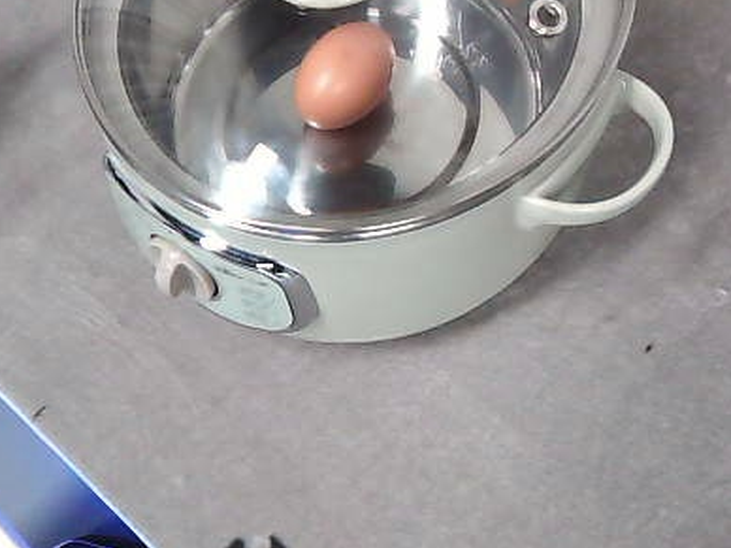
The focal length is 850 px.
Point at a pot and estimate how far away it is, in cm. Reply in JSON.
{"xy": [392, 270], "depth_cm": 36.0}
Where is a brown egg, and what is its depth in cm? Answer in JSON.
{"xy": [345, 74], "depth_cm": 41.5}
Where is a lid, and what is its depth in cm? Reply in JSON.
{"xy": [392, 78], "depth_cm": 46.3}
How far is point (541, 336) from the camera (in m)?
0.45
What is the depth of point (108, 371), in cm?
48.2
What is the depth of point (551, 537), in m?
0.42
